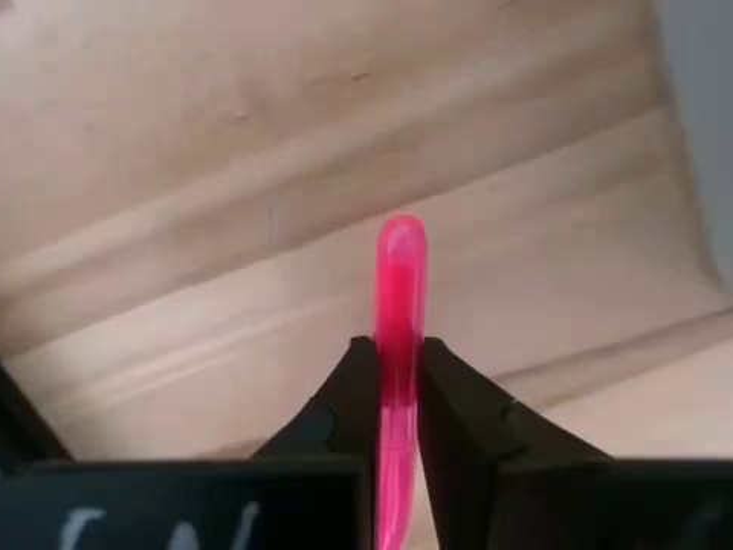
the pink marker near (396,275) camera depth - 11.9 cm
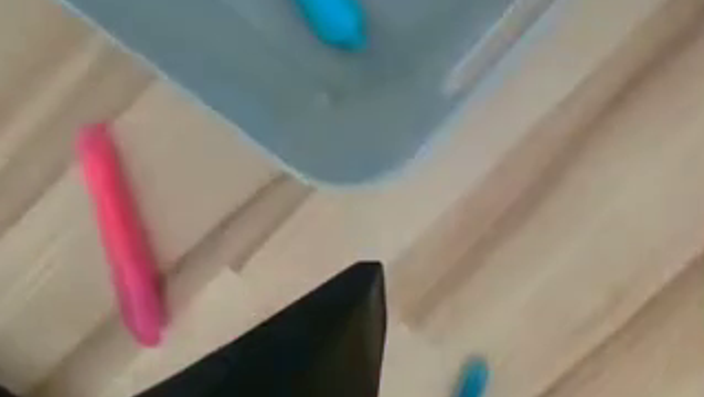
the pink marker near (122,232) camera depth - 29.1 cm
